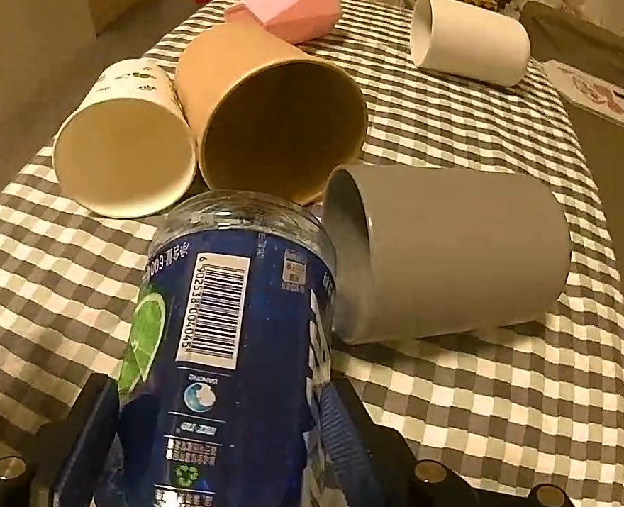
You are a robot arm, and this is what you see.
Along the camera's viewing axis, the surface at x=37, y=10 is 1020 millimetres out.
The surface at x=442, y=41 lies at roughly 328 millimetres from the camera.
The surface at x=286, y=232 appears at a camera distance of 137 millimetres.
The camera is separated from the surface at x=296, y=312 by 123 millimetres.
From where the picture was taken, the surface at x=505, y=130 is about 323 millimetres away.
